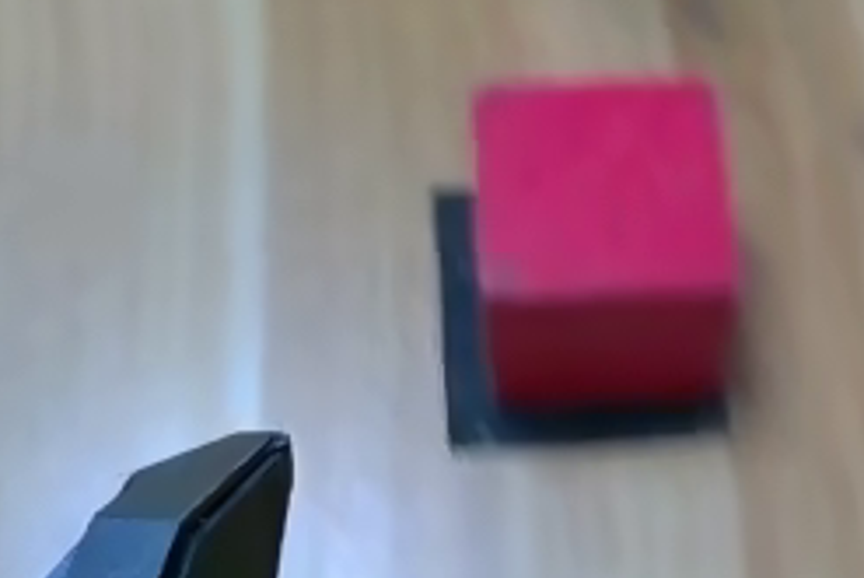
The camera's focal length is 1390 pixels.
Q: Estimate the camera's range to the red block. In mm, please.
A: 211
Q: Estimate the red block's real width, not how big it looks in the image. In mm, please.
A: 39
